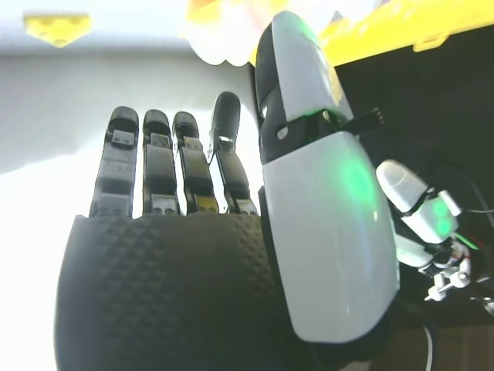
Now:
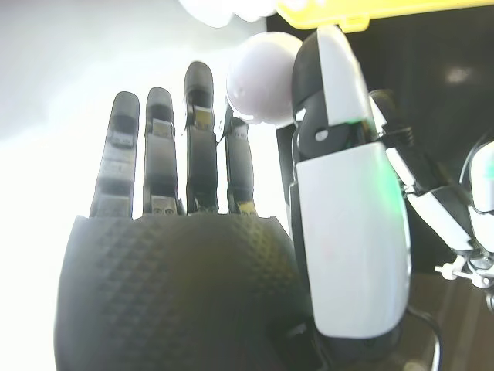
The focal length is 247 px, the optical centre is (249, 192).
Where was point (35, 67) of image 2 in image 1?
[72, 103]
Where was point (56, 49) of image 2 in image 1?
[90, 92]
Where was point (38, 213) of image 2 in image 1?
[48, 225]
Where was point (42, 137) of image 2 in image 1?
[66, 157]
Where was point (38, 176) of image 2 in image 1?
[55, 190]
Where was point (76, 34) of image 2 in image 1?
[107, 83]
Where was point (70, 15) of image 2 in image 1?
[105, 70]
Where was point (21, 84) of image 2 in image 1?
[58, 114]
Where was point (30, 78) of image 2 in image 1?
[66, 110]
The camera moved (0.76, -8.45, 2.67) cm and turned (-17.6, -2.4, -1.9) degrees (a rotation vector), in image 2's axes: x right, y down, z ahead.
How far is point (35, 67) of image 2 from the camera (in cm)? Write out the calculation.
In image 1: (72, 103)
Lens distortion: too large to triangulate
Estimated depth ≈ 24.3 cm
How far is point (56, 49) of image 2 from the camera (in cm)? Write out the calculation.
In image 1: (90, 92)
Lens distortion: too large to triangulate
Estimated depth ≈ 25.1 cm
